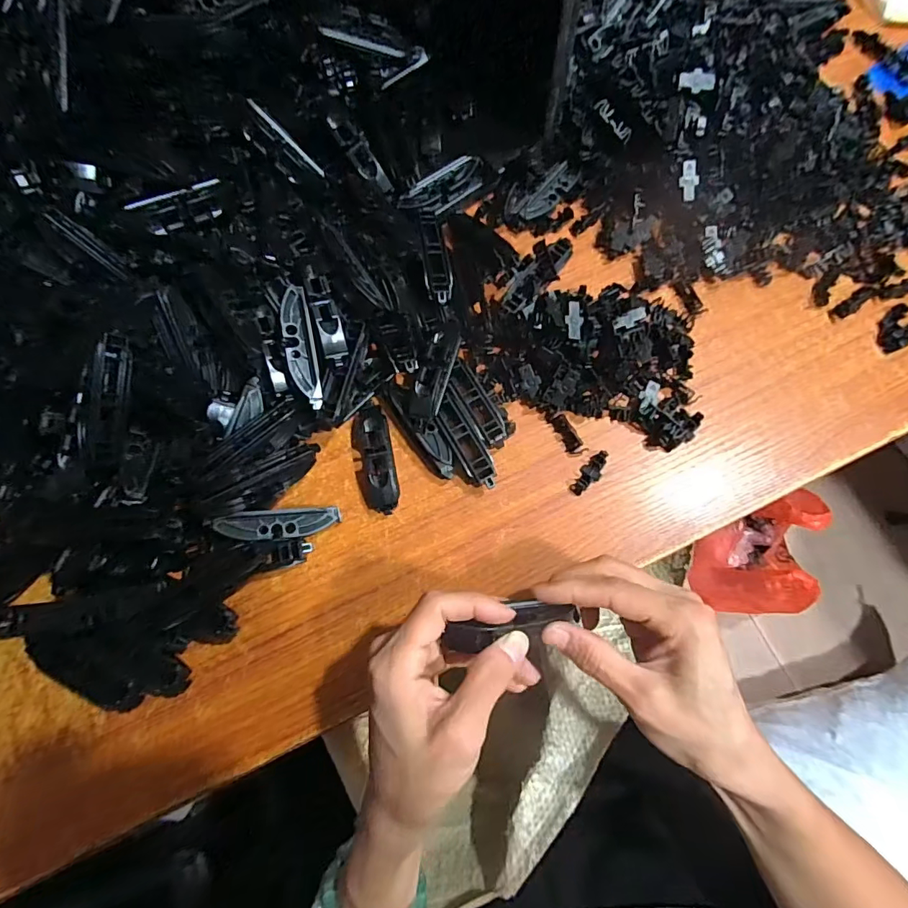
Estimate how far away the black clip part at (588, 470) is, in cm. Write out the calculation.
Edges: (570, 491), (608, 454)
Real size ≈ 3.6 cm
Apparent size = √((608 − 570)² + (491 − 454)²) = 53 px
Focal length ≈ 490 px
Depth = focal length × real size / apparent size = 490 × 3.6 / 53 = 33.3 cm
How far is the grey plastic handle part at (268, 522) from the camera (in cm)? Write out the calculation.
Edges: (211, 527), (341, 518)
Real size ≈ 8.3 cm
Apparent size = √((341 − 211)² + (527 − 518)²) = 130 px
Depth = focal length × real size / apparent size = 490 × 8.3 / 130 = 31.3 cm
